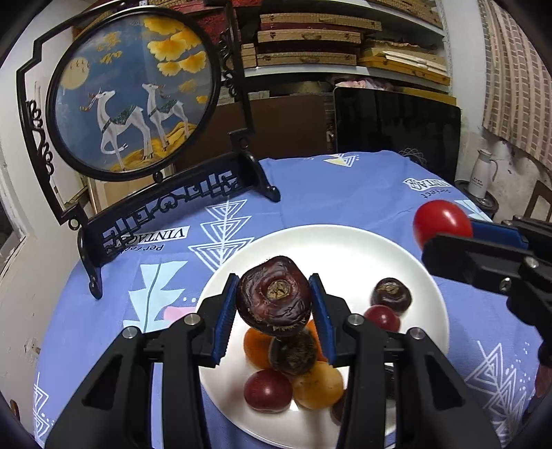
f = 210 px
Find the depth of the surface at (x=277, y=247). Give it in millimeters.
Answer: ~267 mm.
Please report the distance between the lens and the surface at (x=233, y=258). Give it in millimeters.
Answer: ~244 mm.
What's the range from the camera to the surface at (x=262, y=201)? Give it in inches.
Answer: ~16.2 in.
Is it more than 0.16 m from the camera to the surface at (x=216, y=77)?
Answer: Yes.
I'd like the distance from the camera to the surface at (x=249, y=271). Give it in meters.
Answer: ~0.114 m.
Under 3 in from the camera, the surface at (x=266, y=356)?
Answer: No.
